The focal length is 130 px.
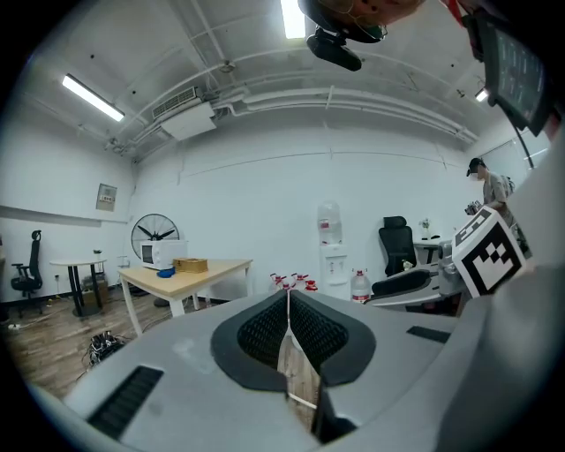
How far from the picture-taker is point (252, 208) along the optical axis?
1.774 metres

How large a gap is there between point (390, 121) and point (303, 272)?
10.099 feet

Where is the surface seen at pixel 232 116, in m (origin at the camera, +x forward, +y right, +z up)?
(1.979, -1.004, 2.033)

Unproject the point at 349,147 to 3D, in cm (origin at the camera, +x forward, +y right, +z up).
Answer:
(173.4, 94.1, 117.5)

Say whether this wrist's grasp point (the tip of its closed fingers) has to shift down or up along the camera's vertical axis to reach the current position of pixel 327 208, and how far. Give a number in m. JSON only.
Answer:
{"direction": "up", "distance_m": 0.246}

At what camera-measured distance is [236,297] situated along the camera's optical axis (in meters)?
1.705

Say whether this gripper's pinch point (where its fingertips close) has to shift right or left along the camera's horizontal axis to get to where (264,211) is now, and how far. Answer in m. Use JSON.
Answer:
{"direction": "left", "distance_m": 0.302}

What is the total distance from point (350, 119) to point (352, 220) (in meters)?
1.751

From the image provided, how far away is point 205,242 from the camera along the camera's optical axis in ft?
5.914

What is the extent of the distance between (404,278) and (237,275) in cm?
189.2

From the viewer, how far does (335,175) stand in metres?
1.712

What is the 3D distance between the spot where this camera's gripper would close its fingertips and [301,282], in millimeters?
1446

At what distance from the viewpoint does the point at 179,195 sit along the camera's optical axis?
1.927 m

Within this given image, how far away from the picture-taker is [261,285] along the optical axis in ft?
5.518

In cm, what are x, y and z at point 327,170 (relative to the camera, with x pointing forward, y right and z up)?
(172.8, 56.1, 76.3)

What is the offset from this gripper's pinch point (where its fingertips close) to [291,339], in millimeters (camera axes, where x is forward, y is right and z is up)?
(908, 41, -1004)

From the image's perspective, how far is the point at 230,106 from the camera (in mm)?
1391

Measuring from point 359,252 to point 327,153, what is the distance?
146.5cm

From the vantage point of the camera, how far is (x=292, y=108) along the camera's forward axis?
1.878 metres

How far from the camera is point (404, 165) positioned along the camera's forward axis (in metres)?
1.630

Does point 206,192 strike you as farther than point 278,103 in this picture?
Yes

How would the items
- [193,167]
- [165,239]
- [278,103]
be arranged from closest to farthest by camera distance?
[278,103], [165,239], [193,167]

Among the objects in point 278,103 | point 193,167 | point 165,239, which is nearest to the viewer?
point 278,103

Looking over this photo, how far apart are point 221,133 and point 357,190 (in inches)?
96.59

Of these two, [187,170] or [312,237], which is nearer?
[312,237]

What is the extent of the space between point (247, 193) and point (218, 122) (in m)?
1.711

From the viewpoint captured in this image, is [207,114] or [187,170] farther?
[187,170]
